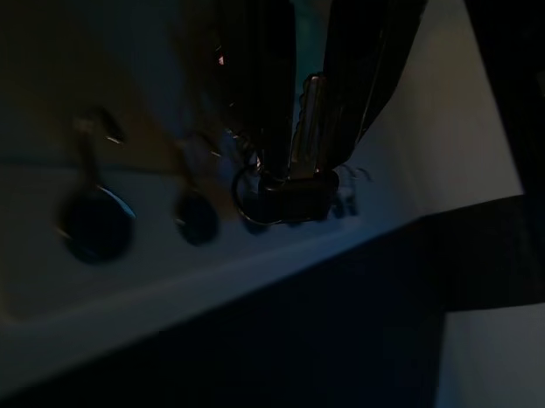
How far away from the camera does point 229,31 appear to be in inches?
2.74

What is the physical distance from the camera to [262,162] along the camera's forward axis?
0.10 meters

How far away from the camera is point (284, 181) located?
0.10m

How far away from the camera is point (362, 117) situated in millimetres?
87

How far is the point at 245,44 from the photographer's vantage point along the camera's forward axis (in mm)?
70

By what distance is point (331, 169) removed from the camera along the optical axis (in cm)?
10.4

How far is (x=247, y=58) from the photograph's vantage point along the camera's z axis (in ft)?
0.24

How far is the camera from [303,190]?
0.11m

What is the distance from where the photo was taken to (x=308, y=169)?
10.4cm
